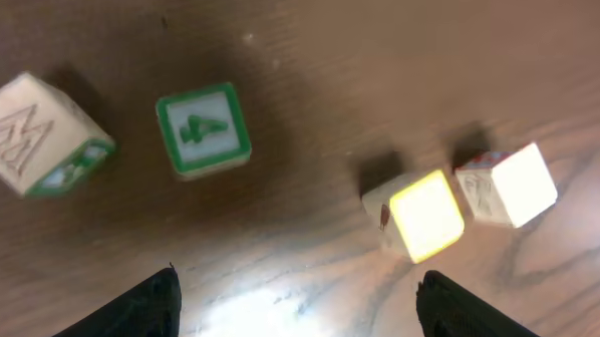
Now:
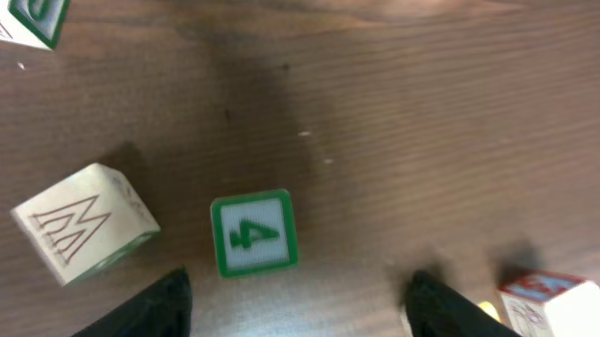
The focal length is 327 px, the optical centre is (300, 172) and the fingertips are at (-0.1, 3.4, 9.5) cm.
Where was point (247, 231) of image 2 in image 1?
[197, 126]
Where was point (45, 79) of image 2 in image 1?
out of view
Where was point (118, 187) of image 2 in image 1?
[56, 97]
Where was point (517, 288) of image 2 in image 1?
[469, 164]
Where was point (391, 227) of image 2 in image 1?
[346, 120]
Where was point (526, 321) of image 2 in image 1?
[477, 189]
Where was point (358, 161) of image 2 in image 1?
[306, 60]
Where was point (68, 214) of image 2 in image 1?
[8, 125]
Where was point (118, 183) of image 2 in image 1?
[55, 93]
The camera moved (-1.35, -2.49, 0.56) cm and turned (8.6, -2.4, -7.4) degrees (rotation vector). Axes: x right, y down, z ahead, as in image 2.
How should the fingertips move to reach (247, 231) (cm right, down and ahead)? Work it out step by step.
Match in image 1: (197, 126)
Lens distortion: small
With the camera's turn undone = (197, 126) rotated by (-8.6, 2.4, 7.4) degrees = (216, 164)
Parallax in y = 164 - 231 = -67 px
Pixels from centre = 164 - 172 = -8 px
Depth = (focal length × move down - pixels from centre × move ahead) / parallax = (327 × (-2.49) - (-8) × 0.56) / (-67) = (-814.23 - (-4.48)) / (-67) = -809.75 / (-67) = 12.1 cm
Right of the camera = (x - centre x) × depth / focal length = (247 - 300) × 12.1 / 327 = -2.0 cm
Down from the camera = (y - centre y) × depth / focal length = (231 - 172) × 12.1 / 327 = 2.2 cm
From the fingertips = (right, down, depth) - fingertips = (-2.0, 2.2, 12.1) - (-0.1, 3.4, 9.5) = (-1.9, -1.2, 2.6) cm
Between the fingers? no
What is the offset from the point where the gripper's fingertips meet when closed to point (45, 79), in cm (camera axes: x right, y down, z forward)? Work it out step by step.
Match in image 1: out of view, so can't triangulate
Depth ≈ 14.0 cm
Right of the camera ≈ -11.1 cm
Down from the camera ≈ -4.0 cm
From the fingertips = (right, down, depth) - fingertips = (-11.1, -4.0, 14.0) - (-0.1, 3.4, 9.5) = (-11.0, -7.4, 4.5) cm
Between the fingers? no
